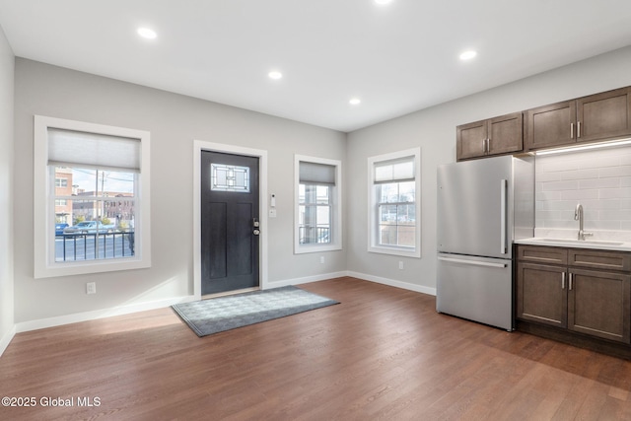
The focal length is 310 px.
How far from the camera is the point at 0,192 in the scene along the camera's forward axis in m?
2.69

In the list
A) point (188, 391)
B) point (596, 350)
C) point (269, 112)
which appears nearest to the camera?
point (188, 391)

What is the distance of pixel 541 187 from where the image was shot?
139 inches

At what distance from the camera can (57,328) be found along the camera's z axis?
324 cm

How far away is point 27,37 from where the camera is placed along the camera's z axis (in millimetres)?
2830

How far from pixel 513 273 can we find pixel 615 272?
0.78 metres

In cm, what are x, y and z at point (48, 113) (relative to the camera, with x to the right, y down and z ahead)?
(-283, -102, 330)

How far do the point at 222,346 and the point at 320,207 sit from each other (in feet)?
11.3

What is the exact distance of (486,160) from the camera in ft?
11.1

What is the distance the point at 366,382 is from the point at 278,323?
1423 mm

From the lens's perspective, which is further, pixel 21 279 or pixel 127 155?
pixel 127 155

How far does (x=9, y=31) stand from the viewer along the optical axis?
2.73 metres

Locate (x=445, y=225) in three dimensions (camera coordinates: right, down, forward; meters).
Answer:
(1.57, 0.18, 3.78)

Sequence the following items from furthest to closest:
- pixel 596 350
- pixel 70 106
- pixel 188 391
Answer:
1. pixel 70 106
2. pixel 596 350
3. pixel 188 391

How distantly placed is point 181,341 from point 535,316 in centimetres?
345

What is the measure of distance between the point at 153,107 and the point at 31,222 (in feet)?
5.98

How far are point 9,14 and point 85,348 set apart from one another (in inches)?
113

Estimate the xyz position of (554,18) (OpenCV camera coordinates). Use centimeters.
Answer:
(196, -157, 255)

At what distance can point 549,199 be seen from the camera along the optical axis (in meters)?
3.48

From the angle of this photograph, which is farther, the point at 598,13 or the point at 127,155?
the point at 127,155

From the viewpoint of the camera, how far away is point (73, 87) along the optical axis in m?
3.44

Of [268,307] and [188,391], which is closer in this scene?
[188,391]

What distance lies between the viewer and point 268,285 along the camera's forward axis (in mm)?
4961
